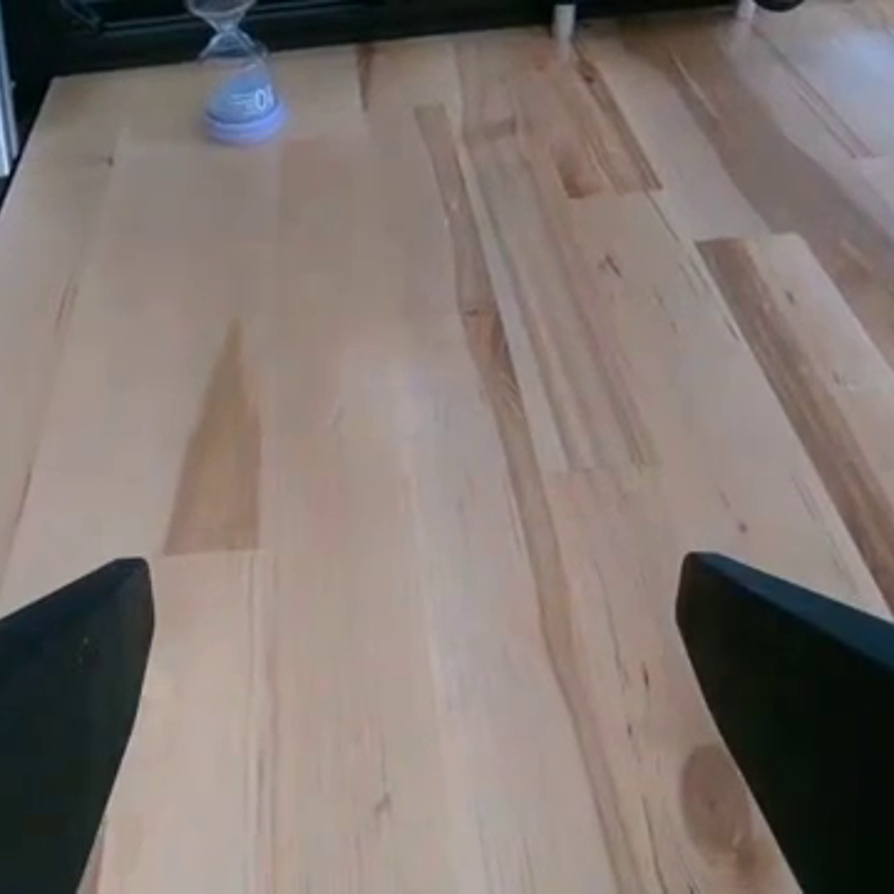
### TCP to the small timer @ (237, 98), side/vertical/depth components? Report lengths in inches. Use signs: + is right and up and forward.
-2.8, 3.1, 13.8

